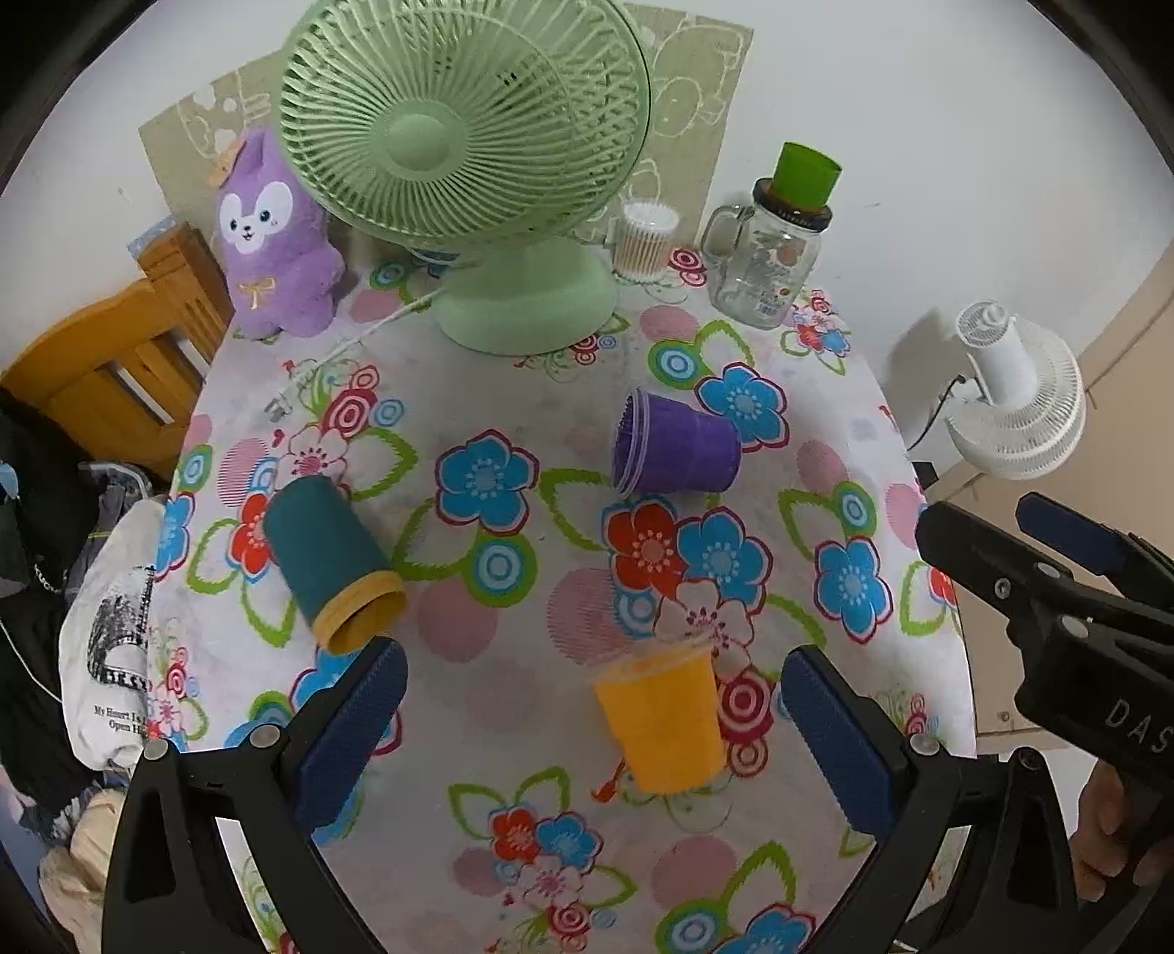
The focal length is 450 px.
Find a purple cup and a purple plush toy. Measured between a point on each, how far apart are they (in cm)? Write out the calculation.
Purple cup: at (666, 448), depth ≈ 26.8 cm
Purple plush toy: at (283, 273), depth ≈ 29.5 cm
Difference across the image ≈ 36.9 cm
Depth difference = 29.5 - 26.8 = 2.7 cm
Total distance = √(difference across the image² + depth difference²) = √(36.9² + 2.7²) = 37.0 cm
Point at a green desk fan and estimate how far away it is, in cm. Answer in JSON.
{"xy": [470, 153], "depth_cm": 16.1}
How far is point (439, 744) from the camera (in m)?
0.244
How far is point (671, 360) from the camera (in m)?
0.376
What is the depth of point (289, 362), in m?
0.348
